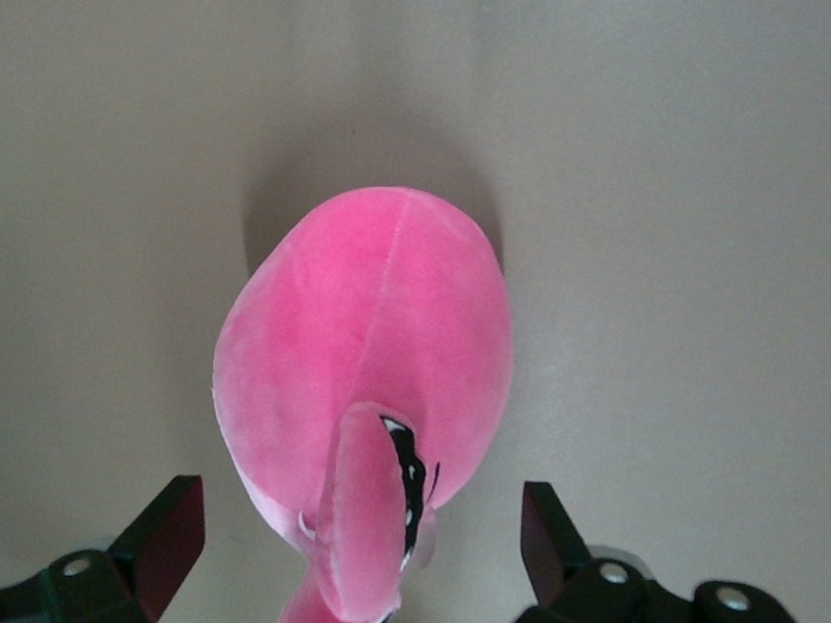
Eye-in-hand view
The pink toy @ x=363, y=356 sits 0.051m from the gripper's fingertips.
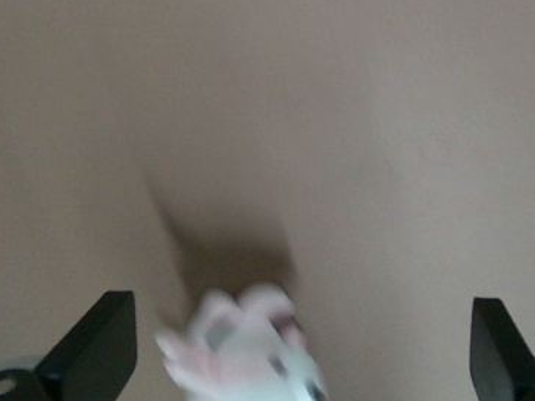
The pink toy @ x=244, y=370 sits 0.354m from the gripper's fingertips.
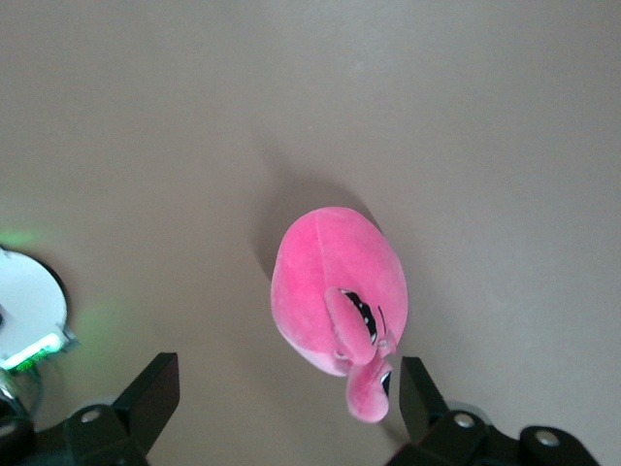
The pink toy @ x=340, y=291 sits 0.137m from the gripper's fingertips.
